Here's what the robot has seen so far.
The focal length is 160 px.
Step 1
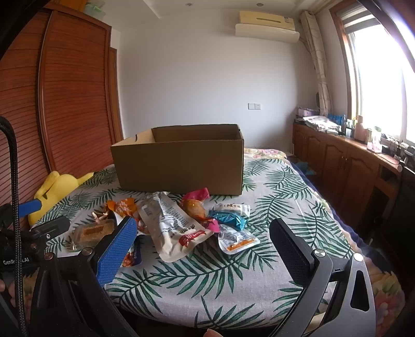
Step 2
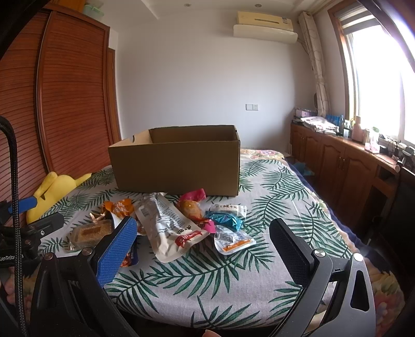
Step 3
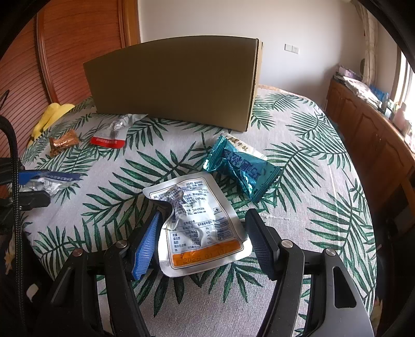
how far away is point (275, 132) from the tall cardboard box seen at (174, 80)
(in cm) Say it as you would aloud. fifteen centimetres
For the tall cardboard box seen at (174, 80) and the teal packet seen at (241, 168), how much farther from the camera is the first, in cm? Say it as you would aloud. four centimetres
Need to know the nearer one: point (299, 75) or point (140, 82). point (140, 82)
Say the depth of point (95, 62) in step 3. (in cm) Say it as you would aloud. seventeen centimetres
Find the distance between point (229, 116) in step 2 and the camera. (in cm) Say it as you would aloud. two hundred two centimetres
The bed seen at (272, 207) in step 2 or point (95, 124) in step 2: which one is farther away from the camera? point (95, 124) in step 2
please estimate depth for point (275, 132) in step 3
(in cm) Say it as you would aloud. twenty-one centimetres
